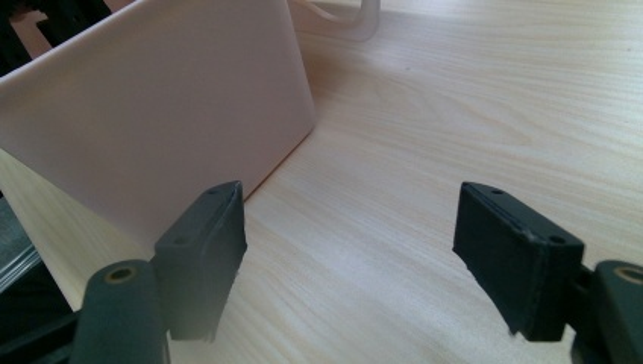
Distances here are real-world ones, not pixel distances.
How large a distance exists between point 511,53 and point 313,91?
0.157 meters

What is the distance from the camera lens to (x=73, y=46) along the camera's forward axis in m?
0.115

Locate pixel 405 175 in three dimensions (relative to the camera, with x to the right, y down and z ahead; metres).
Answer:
(0.053, -0.004, 0.207)

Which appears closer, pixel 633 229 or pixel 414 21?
pixel 633 229

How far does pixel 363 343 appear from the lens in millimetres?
155

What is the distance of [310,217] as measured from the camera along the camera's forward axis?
204mm

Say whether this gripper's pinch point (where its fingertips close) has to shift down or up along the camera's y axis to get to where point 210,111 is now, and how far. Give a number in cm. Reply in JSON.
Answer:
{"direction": "up", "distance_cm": 4.3}

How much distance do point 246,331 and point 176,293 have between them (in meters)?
0.120

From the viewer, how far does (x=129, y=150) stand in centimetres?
14.6

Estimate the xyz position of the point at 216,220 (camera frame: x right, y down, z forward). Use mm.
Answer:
(-24, 9, 76)

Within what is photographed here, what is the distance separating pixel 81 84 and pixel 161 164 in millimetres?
50

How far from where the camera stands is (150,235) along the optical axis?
17.6 centimetres

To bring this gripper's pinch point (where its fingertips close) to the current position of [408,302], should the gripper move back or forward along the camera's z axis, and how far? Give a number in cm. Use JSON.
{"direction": "forward", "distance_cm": 4.9}

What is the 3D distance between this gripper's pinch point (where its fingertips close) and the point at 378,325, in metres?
0.080

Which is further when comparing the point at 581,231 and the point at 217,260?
the point at 581,231

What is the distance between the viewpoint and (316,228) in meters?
0.199

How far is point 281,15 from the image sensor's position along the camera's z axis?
18.1 centimetres

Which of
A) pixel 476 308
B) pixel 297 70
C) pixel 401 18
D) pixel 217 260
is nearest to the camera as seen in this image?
pixel 217 260

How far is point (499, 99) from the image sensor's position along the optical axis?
0.741 ft

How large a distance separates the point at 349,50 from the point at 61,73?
23.7cm

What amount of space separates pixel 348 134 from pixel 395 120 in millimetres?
35

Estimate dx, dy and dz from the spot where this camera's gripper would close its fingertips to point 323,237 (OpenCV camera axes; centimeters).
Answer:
(-0.7, 2.6, 8.2)

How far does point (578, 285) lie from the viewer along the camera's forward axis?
0.219 feet

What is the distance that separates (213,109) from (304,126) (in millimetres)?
79

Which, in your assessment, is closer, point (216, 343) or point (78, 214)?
point (216, 343)

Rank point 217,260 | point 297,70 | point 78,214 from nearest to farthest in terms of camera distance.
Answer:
point 217,260 → point 297,70 → point 78,214

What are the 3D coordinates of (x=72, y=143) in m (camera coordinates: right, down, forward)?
(-0.097, -0.015, 0.128)
